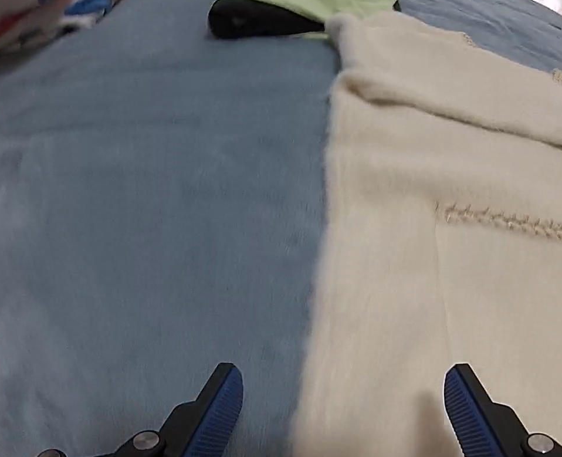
> Where along the depth axis is the cream cardigan at 488,256, counting from the camera (millimeters)?
175
> Now determine: the blue bedcover at 107,233 or the point at 208,114, which is farther from the camera?
point at 208,114
> Tell me how far into the scene the point at 363,109 sits, measured from the camera. Measure in millimeters.
270
> Check which of the point at 345,370 and the point at 125,151 is farther from the camera.
point at 125,151
> Check if the point at 185,398 is closer to camera than the point at 525,264. Write 1 for yes and 0 for no.
1
> quick q: the point at 494,266 under 90 mm from the cam? Write 1 for yes and 0 for no.
0
